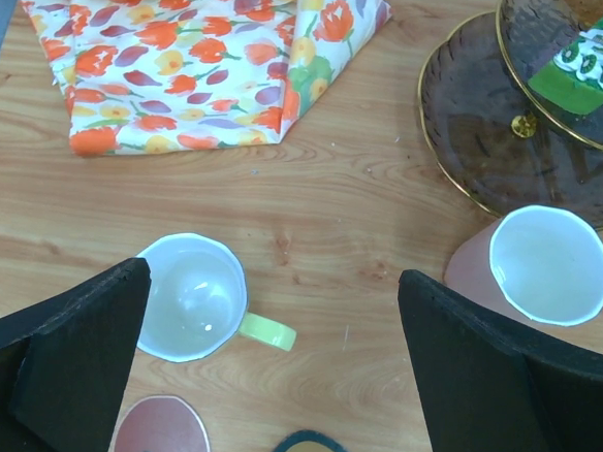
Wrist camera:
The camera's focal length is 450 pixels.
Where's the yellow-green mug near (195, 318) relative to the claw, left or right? left
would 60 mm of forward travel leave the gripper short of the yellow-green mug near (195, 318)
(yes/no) Yes.
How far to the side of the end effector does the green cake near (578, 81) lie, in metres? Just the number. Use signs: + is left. -0.203
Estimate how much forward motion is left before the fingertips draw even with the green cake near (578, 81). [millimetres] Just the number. 186
